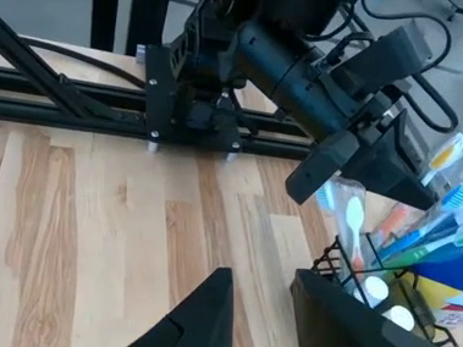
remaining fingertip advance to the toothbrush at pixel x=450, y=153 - 19.3 cm
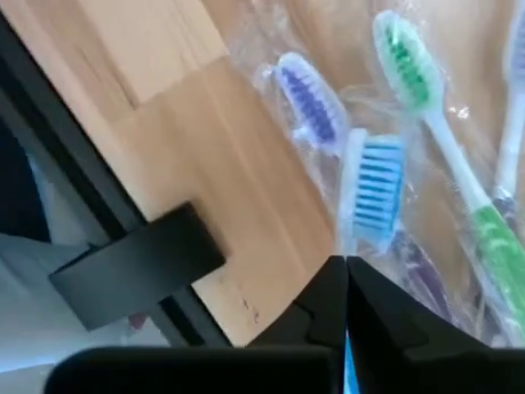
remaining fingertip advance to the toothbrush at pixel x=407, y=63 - 2.3 cm
